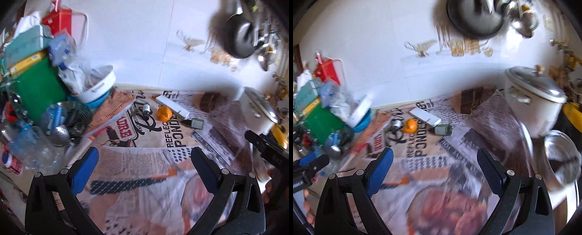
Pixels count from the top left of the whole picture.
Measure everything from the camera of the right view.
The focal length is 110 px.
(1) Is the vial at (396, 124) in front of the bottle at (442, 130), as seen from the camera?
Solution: no
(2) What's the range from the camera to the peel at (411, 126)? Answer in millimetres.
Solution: Approximately 414 mm.
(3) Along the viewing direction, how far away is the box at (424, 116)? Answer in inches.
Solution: Somewhere near 18.5 in.
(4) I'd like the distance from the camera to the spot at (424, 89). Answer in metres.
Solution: Somewhere near 0.496 m.
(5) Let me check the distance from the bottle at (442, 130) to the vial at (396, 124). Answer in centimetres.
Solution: About 20.1 cm apart.
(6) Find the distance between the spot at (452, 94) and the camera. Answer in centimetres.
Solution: Around 50.2 cm.
